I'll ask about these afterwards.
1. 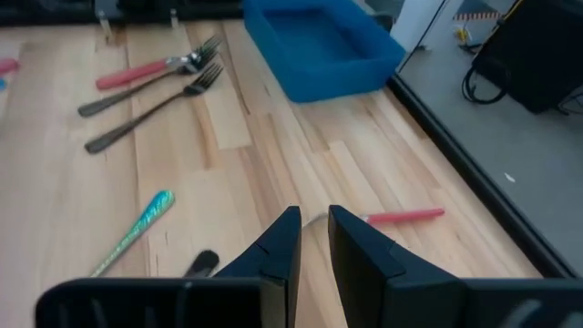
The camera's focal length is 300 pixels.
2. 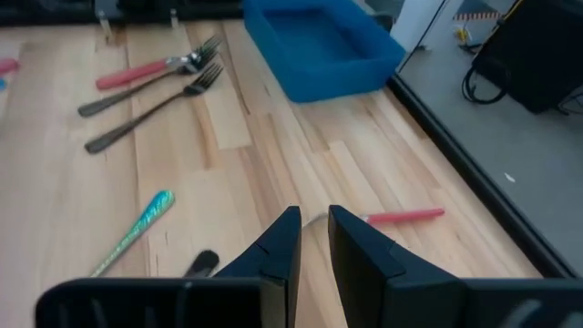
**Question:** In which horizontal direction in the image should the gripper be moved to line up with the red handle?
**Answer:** left

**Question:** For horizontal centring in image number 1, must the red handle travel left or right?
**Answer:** right

